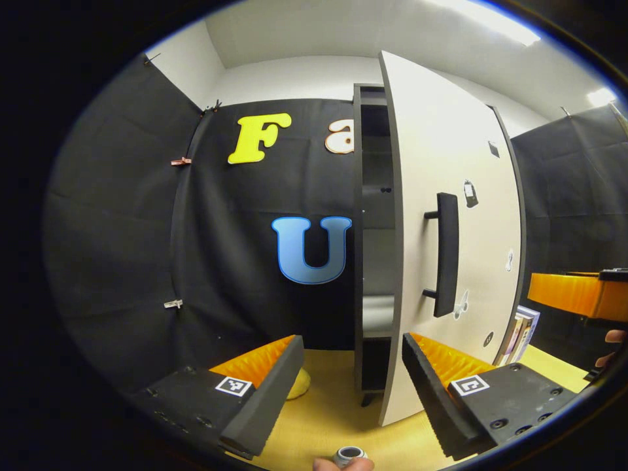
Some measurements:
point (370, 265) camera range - 66.3 cm
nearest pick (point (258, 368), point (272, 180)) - point (258, 368)
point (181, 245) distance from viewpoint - 84.4 cm
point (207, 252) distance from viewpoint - 87.0 cm
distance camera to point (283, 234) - 85.2 cm
